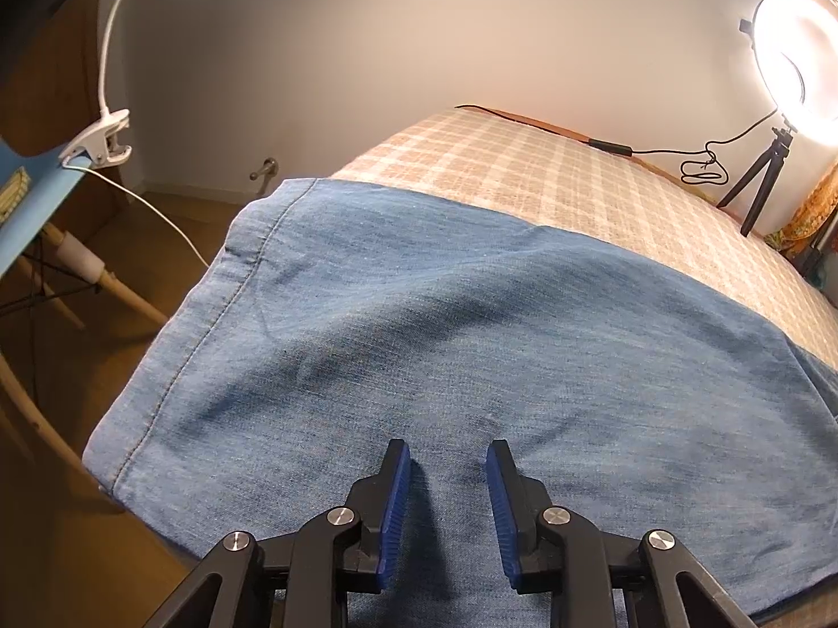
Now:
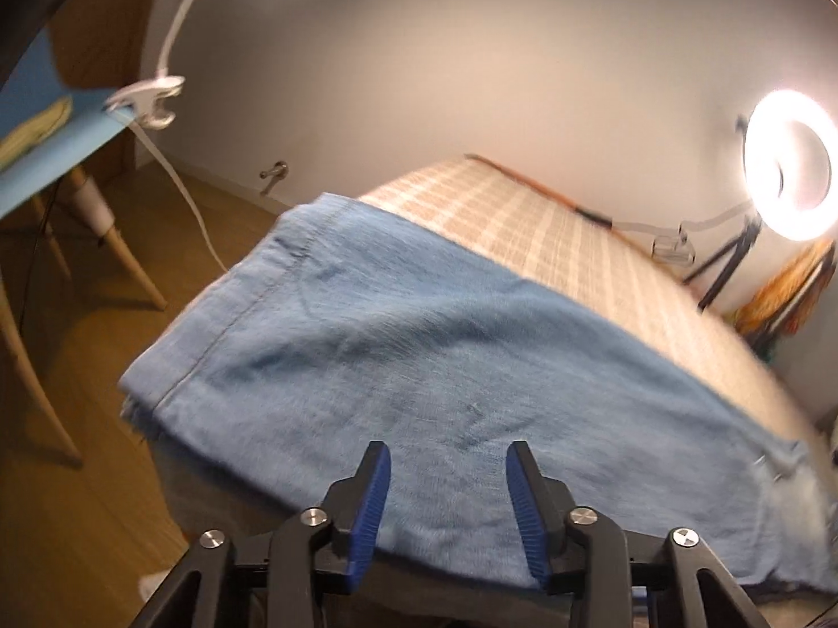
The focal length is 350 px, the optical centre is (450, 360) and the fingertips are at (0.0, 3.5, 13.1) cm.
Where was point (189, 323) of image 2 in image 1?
[141, 376]
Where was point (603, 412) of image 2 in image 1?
[663, 387]
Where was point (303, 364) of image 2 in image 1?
[259, 403]
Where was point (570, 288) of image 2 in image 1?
[599, 229]
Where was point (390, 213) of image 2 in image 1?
[365, 183]
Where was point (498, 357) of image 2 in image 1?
[518, 338]
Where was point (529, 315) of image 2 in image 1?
[551, 274]
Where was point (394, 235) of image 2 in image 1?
[367, 208]
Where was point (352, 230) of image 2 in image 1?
[313, 215]
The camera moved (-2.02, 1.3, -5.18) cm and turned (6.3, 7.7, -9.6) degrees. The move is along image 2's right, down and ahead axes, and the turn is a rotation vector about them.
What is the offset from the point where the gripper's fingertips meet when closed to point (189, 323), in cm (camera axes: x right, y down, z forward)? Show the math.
In image 1: (141, 376)
Lens distortion: too large to triangulate
Estimated depth: about 14.6 cm
Right of the camera: about -13.7 cm
Down from the camera: about -1.9 cm
From the fingertips = (right, down, depth) - fingertips = (-13.7, -1.9, 14.6) - (0.0, 3.5, 13.1) = (-13.7, -5.4, 1.5) cm
Between the fingers? no
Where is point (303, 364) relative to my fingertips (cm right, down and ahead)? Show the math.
In image 1: (259, 403)
Lens distortion: too large to triangulate
Estimated depth: about 15.8 cm
Right of the camera: about -7.1 cm
Down from the camera: about 0.2 cm
From the fingertips = (right, down, depth) - fingertips = (-7.1, 0.2, 15.8) - (0.0, 3.5, 13.1) = (-7.1, -3.3, 2.7) cm
Between the fingers? no
